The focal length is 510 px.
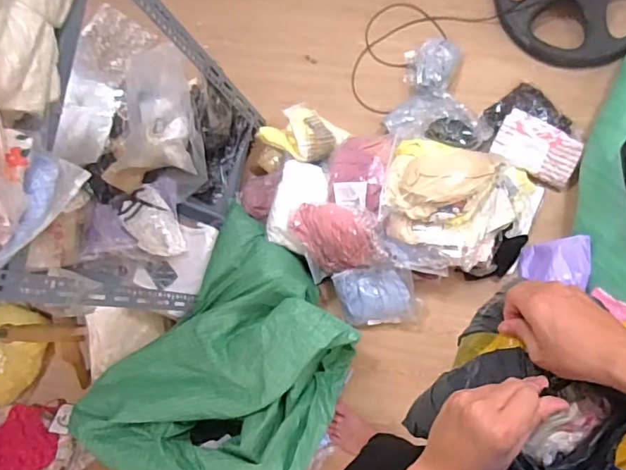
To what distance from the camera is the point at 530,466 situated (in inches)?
16.10

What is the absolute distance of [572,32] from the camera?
137.5cm

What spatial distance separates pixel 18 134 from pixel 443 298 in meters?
1.008

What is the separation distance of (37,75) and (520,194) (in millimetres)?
1032

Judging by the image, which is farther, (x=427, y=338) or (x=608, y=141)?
(x=427, y=338)

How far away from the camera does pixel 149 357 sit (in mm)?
1353

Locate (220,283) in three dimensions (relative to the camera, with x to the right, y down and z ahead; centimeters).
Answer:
(-23.4, 13.3, 136.0)

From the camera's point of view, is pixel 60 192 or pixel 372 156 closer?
pixel 60 192

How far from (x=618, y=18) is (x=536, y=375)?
1.301 meters

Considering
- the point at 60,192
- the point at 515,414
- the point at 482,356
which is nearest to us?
the point at 515,414

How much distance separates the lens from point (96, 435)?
4.288 feet

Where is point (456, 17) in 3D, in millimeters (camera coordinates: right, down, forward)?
(414, -609, 1488)

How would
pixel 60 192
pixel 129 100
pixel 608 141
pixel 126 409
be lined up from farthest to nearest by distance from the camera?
pixel 129 100, pixel 126 409, pixel 608 141, pixel 60 192

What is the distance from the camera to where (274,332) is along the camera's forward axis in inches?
48.93

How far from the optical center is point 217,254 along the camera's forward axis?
1.377 meters

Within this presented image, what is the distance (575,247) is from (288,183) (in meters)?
0.721

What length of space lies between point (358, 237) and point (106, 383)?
2.530ft

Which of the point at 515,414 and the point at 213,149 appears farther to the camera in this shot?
the point at 213,149

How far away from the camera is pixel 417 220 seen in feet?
3.990

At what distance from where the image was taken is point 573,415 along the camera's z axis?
42.8 cm

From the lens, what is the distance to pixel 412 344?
1368 millimetres

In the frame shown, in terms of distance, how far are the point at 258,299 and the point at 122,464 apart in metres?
0.563

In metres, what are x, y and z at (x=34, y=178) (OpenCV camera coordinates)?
(-0.393, -0.074, 0.803)
